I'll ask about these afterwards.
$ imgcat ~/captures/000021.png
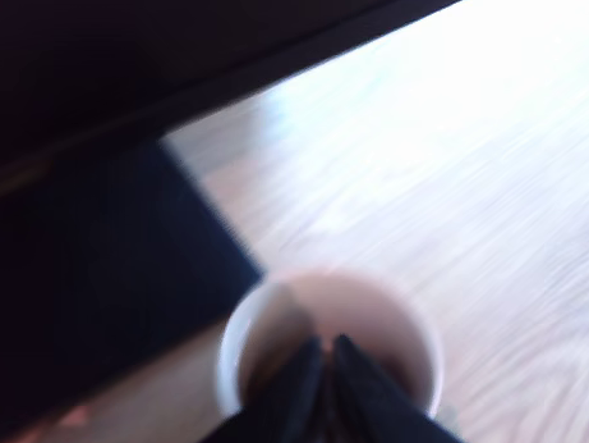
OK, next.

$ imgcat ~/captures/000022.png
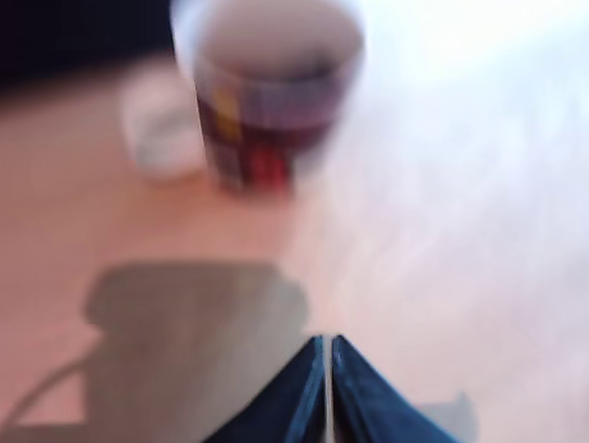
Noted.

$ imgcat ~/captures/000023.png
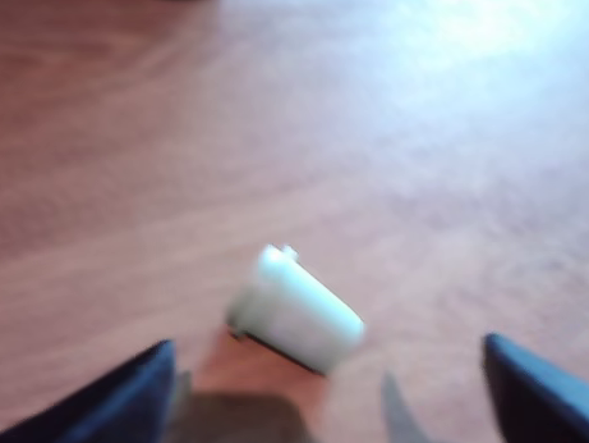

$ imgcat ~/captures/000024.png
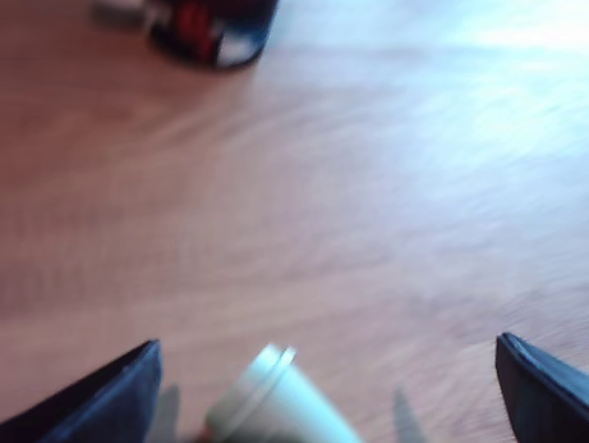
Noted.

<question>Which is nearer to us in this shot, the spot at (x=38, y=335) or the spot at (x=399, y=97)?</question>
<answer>Of the spot at (x=38, y=335) and the spot at (x=399, y=97), the camera is closer to the spot at (x=38, y=335).</answer>
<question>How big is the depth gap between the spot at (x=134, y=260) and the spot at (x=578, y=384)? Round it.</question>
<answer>Depth-wise, the spot at (x=134, y=260) exceeds the spot at (x=578, y=384) by 10 centimetres.</answer>
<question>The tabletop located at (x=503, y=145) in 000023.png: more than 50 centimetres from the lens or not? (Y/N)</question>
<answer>N</answer>
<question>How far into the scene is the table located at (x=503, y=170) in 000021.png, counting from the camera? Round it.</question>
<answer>The table located at (x=503, y=170) in 000021.png appears at a camera distance of 37 centimetres.</answer>
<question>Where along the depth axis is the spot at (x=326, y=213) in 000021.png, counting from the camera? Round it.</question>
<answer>Along the camera's viewing axis, the spot at (x=326, y=213) in 000021.png is 34 centimetres out.</answer>
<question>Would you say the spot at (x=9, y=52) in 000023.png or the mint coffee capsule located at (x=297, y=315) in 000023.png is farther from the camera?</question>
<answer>Of the two, the spot at (x=9, y=52) in 000023.png and the mint coffee capsule located at (x=297, y=315) in 000023.png, the farther is the spot at (x=9, y=52) in 000023.png.</answer>
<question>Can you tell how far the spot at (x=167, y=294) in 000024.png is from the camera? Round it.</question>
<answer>Measured from the camera, the spot at (x=167, y=294) in 000024.png is 20 centimetres away.</answer>
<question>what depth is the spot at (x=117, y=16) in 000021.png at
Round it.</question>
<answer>From the lens, the spot at (x=117, y=16) in 000021.png is about 18 centimetres away.</answer>
